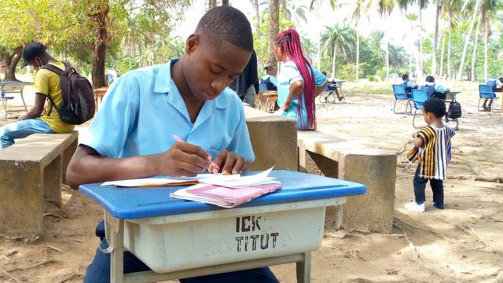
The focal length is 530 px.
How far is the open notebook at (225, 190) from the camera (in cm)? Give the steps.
Edge pixels: (175, 198), (279, 181)
Actual size ≈ 28.6 cm
Apparent size = √((279 − 175)² + (198 − 181)²) = 105 px
Depth = focal length × actual size ÷ apparent size = 530 × 28.6 ÷ 105 = 144.4 cm
